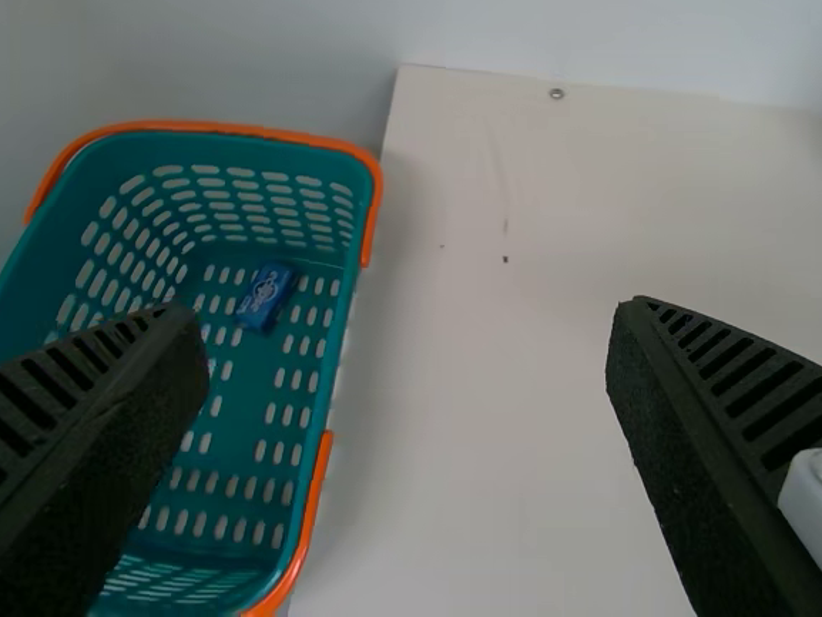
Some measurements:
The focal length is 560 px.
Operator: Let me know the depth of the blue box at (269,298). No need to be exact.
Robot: Close to 60 cm.
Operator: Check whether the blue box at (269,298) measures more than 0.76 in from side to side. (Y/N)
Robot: Y
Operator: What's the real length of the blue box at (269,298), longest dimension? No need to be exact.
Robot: Probably 8 cm.
